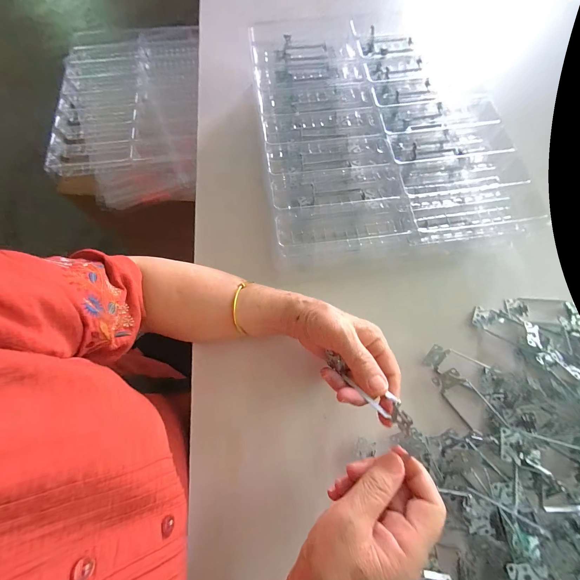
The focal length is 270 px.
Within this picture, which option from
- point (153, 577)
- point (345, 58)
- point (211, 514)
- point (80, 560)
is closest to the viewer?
point (80, 560)

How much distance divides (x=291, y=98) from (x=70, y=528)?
0.544m

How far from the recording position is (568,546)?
0.895 ft

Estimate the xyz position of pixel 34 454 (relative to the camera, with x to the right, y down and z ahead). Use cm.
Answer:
(-15.6, 10.1, 16.4)

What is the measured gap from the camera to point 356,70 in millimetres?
428

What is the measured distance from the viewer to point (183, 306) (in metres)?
0.320

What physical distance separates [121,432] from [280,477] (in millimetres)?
196

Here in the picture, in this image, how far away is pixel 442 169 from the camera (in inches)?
14.81

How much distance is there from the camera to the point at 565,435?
0.997ft

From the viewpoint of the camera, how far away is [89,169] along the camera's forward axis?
1.837ft

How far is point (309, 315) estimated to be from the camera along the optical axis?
0.977 feet

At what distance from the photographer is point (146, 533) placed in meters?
0.204

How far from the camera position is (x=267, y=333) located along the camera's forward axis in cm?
33.3

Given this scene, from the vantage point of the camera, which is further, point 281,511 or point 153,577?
point 281,511

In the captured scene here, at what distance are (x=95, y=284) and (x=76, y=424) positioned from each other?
13.1 centimetres

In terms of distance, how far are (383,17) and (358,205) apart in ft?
2.423

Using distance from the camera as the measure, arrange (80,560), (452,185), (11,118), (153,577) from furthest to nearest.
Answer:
1. (11,118)
2. (452,185)
3. (153,577)
4. (80,560)

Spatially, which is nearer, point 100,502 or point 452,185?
point 100,502

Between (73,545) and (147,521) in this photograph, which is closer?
(73,545)

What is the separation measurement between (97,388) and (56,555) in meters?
0.098

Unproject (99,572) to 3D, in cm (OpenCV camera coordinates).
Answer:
(-12.4, 18.3, 17.4)

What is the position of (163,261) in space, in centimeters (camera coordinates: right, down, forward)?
(-16.2, -3.7, 34.3)

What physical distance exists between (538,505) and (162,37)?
3.697ft
